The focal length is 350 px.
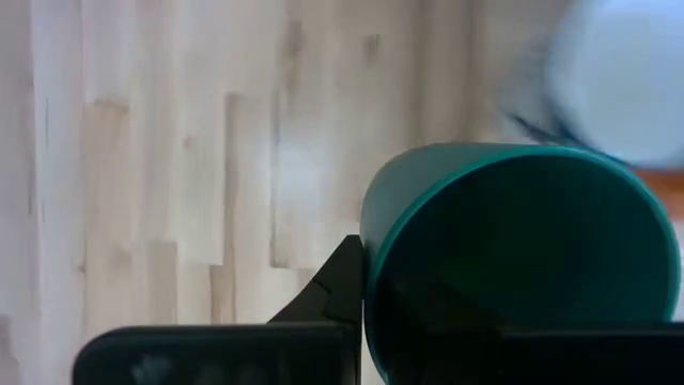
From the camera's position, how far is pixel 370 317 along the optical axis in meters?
0.083

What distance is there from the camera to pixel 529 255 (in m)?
0.128

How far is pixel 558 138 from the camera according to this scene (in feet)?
0.813

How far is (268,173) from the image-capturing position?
0.303 m

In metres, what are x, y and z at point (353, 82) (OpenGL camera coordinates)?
(0.011, 0.092, -0.293)

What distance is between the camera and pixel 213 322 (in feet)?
1.041

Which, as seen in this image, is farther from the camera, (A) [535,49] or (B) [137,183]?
(B) [137,183]

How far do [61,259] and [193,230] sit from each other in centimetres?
12.9

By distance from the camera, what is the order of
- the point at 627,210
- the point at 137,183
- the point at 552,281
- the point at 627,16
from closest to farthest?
the point at 627,210
the point at 552,281
the point at 627,16
the point at 137,183

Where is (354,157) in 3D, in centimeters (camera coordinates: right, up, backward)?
(1.2, 2.9, -29.9)

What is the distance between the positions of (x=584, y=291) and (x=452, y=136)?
0.656 feet

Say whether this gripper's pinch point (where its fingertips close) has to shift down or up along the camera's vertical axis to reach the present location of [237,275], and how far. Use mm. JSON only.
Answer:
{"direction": "down", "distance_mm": 56}

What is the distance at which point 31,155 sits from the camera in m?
0.309

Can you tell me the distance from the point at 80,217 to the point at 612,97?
0.442 metres

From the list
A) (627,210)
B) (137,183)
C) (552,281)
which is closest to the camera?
(627,210)

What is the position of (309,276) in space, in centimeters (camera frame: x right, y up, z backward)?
(-2.8, -7.5, -31.0)

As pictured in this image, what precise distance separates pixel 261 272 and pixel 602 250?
10.25 inches

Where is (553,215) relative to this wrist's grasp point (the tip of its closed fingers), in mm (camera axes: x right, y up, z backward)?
(63, 10, -11)

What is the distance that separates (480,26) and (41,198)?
41.3cm

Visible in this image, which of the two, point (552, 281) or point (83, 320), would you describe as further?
point (83, 320)

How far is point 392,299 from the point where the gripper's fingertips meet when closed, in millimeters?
34

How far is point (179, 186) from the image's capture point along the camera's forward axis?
0.307 meters

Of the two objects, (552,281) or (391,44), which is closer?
(552,281)

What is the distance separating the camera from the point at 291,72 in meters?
0.294

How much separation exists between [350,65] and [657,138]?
232 mm

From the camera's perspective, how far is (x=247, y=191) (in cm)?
30.5

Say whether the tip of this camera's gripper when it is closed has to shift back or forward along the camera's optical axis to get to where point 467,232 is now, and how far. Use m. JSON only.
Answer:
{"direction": "forward", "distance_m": 0.034}
